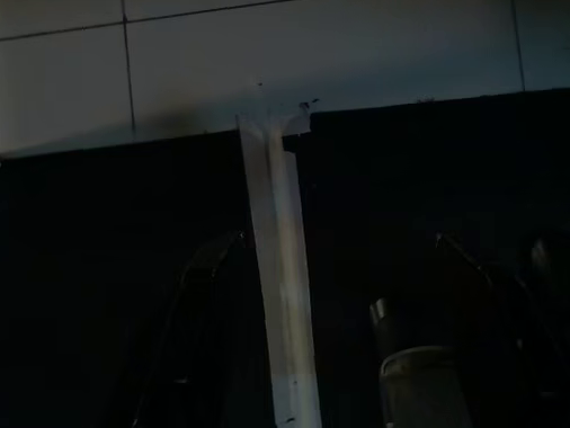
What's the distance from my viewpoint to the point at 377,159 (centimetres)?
approximately 59 cm
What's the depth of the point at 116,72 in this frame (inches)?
approximately 25 in
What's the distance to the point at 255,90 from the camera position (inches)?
approximately 24 in
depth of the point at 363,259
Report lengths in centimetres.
approximately 58 cm
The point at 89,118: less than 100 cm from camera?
yes
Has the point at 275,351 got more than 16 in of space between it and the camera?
yes
